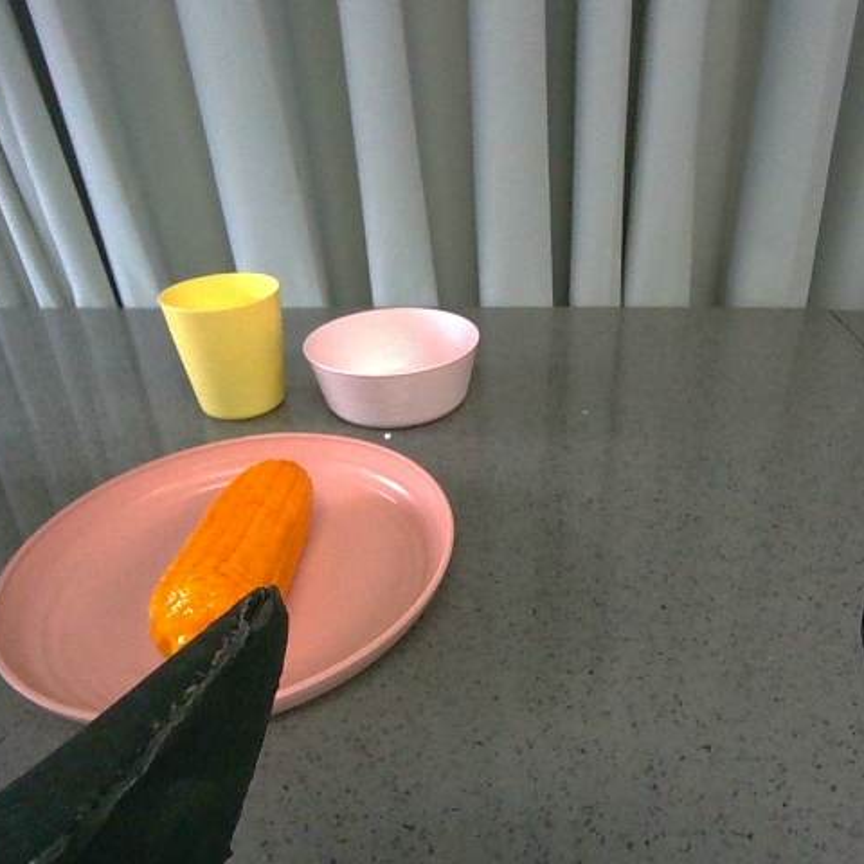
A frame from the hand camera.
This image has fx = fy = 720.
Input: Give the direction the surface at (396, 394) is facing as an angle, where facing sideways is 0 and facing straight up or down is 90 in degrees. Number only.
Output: 18
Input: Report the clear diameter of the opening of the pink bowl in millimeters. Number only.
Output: 118
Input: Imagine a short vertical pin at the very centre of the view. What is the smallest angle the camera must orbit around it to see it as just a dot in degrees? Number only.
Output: 61
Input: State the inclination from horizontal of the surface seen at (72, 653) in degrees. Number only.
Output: 15
